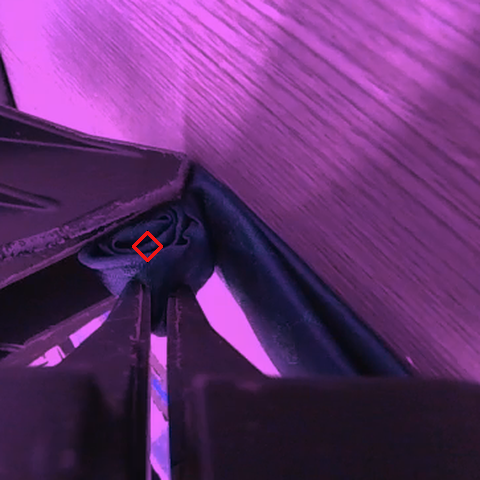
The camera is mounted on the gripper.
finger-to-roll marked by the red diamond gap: 2 cm.
